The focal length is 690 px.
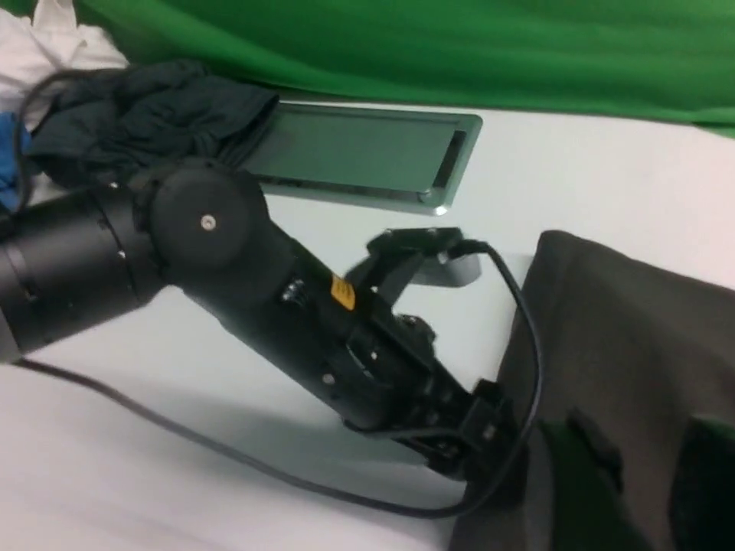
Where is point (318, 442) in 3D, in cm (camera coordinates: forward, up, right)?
(49.2, -11.9, -3.5)

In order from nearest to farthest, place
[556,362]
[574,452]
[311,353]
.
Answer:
[574,452] → [311,353] → [556,362]

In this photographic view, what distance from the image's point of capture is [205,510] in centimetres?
48.6

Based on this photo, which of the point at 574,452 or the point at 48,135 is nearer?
the point at 574,452

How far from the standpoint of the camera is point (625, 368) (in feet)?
1.515

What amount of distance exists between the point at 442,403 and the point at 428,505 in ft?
0.383

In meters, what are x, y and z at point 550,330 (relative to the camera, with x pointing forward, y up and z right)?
(0.491, -0.038, 0.128)

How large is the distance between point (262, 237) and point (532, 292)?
0.864ft

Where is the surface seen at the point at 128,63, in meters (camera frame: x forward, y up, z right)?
(0.746, 0.227, -0.256)

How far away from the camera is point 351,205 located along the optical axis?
1.985 feet

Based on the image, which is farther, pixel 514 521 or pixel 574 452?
pixel 514 521

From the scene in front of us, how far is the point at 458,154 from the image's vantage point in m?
0.607

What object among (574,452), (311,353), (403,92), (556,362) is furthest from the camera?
(403,92)

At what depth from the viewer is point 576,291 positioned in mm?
502

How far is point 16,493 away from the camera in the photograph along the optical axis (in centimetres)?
52.7

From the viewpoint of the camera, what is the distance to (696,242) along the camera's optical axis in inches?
20.28

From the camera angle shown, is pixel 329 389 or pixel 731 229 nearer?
pixel 329 389

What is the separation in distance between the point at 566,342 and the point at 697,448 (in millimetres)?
383

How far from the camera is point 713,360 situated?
430 millimetres

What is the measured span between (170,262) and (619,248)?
354mm

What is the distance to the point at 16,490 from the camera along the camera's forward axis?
0.529 meters

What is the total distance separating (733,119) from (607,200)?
11.9 centimetres

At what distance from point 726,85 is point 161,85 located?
501 mm
